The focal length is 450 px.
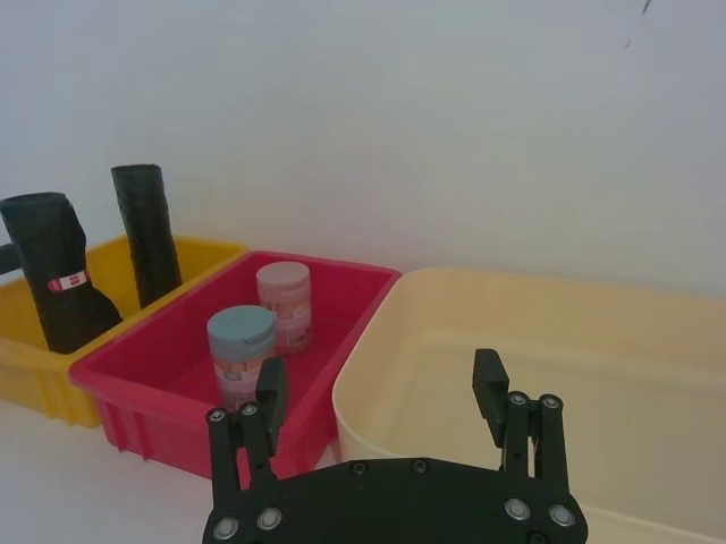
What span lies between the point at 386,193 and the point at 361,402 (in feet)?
0.793

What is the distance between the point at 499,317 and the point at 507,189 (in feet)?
0.413

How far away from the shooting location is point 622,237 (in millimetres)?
413

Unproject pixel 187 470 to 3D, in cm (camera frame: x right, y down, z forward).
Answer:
(-12.4, 13.9, 31.0)

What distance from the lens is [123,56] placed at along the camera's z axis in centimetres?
52.7

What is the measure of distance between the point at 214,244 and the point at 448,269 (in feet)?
0.882

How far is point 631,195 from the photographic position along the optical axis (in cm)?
39.4

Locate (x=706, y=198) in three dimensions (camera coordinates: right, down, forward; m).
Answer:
(0.287, -0.062, 0.372)

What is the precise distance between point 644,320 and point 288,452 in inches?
12.93

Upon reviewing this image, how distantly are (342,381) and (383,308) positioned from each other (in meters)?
0.102

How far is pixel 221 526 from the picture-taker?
0.102m

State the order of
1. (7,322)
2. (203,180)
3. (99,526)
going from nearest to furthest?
(99,526)
(7,322)
(203,180)

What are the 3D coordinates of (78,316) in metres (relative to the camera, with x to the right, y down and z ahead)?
(-0.239, 0.037, 0.369)

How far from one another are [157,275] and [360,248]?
0.726 feet

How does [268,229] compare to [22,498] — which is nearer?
[22,498]

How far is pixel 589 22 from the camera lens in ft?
1.150

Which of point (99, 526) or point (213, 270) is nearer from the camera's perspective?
point (99, 526)

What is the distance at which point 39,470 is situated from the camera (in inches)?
12.21

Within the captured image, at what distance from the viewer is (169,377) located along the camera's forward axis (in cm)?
38.3

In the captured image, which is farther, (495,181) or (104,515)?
(495,181)

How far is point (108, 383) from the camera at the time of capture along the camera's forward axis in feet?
0.950

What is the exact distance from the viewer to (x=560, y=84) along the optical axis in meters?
0.377

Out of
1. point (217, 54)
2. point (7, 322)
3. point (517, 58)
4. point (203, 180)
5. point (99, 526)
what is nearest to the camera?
point (99, 526)
